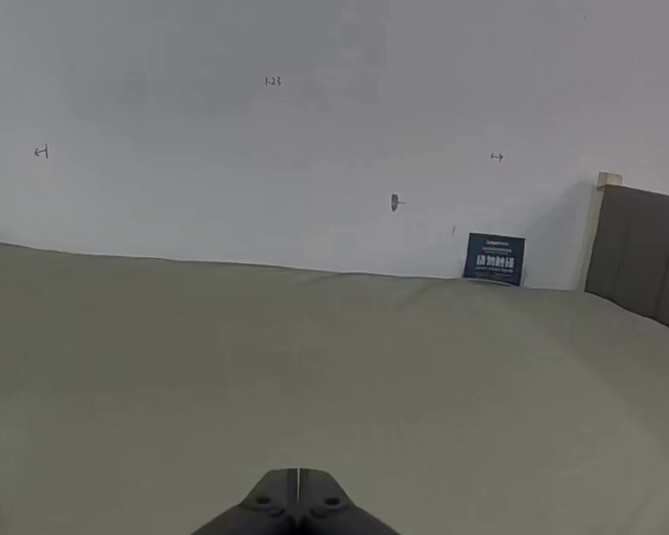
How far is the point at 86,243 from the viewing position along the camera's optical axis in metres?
1.11

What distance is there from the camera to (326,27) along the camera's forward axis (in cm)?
103.1

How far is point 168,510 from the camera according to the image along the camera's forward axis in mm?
320

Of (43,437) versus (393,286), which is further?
(393,286)

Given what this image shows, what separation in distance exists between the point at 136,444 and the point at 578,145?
1.30 metres

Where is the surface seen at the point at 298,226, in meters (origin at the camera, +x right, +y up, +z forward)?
(-0.092, 0.107, 1.153)

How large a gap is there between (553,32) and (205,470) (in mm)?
1328

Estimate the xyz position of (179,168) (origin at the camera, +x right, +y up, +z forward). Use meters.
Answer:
(-0.396, 0.257, 1.090)

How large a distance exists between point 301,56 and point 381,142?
0.977 feet

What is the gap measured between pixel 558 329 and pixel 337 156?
0.67m

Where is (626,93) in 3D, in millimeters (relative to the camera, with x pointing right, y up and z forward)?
(896, 530, 1123)

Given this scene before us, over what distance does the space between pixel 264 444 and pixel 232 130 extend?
0.86 m

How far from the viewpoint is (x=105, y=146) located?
1.06 meters

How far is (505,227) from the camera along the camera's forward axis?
1199 mm

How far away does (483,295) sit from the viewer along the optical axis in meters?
1.02

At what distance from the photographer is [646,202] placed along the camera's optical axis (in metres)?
0.93

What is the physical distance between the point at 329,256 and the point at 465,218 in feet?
1.26

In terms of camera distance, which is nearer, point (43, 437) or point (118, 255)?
point (43, 437)

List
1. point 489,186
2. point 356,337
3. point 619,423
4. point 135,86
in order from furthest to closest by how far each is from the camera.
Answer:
point 489,186 → point 135,86 → point 356,337 → point 619,423

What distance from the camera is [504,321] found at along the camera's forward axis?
85.8cm

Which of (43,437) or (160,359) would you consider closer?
(43,437)

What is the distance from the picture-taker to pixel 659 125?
115.3 cm

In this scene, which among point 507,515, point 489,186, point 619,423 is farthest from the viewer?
point 489,186
